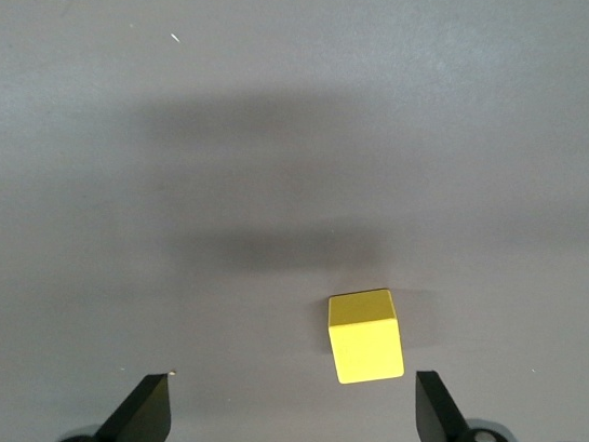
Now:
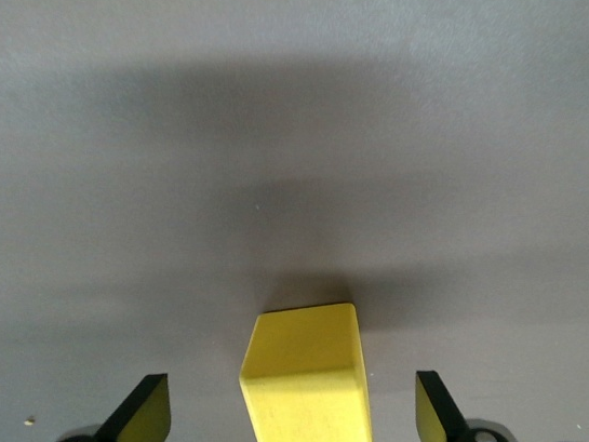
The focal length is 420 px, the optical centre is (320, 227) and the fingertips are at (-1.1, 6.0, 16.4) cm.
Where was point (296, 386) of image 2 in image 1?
[359, 329]
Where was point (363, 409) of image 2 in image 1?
[398, 344]
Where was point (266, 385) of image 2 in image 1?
[342, 329]
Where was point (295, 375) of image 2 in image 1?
[358, 323]
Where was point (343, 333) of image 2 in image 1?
[384, 303]
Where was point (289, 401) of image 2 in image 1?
[355, 340]
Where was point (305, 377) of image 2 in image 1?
[364, 323]
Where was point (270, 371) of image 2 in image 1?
[343, 321]
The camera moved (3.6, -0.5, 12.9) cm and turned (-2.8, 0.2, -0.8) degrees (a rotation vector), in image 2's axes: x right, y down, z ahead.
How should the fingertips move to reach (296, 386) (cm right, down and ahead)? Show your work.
In image 1: (359, 329)
Lens distortion: small
Without the rotation = (359, 329) rotated by (2.8, -0.2, 0.8) degrees = (356, 308)
Parallax in y = 308 - 386 = -78 px
Pixels from centre = 308 - 227 = 81 px
Depth = (focal length * move down - pixels from centre * move ahead) / parallax = (420 * (-0.5) - 81 * 12.9) / (-78) = (-210 - 1044.9) / (-78) = -1254.9 / (-78) = 16.1 cm
Right of the camera = (x - centre x) * depth / focal length = (296 - 320) * 16.1 / 420 = -0.9 cm
Down from the camera = (y - centre y) * depth / focal length = (386 - 227) * 16.1 / 420 = 6.1 cm
From the fingertips = (right, down, depth) - fingertips = (-0.9, 6.1, 16.1) - (-1.1, 6.0, 16.4) = (0.2, 0.1, -0.3) cm
Between the fingers? yes
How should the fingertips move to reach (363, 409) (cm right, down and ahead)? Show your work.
In image 1: (398, 344)
Lens distortion: small
Without the rotation = (398, 344) rotated by (2.8, -0.2, 0.8) degrees = (394, 323)
Parallax in y = 323 - 409 = -86 px
Pixels from centre = 323 - 227 = 96 px
Depth = (focal length * move down - pixels from centre * move ahead) / parallax = (420 * (-0.5) - 96 * 12.9) / (-86) = (-210 - 1238.4) / (-86) = -1448.4 / (-86) = 16.8 cm
Right of the camera = (x - centre x) * depth / focal length = (363 - 320) * 16.8 / 420 = 1.7 cm
Down from the camera = (y - centre y) * depth / focal length = (409 - 227) * 16.8 / 420 = 7.3 cm
From the fingertips = (right, down, depth) - fingertips = (1.7, 7.3, 16.8) - (-1.1, 6.0, 16.4) = (2.8, 1.3, 0.4) cm
Between the fingers? maybe
